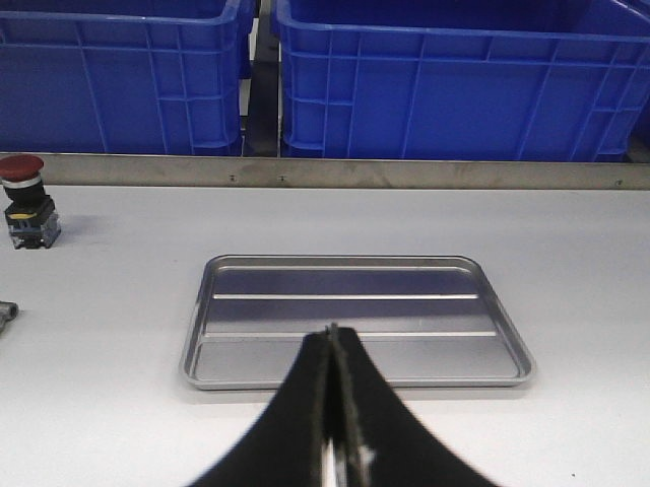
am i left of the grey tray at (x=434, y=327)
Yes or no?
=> yes
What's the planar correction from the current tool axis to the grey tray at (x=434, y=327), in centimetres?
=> right by 8.0 centimetres, down by 12.9 centimetres
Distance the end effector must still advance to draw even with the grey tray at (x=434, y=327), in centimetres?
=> 23.1 centimetres
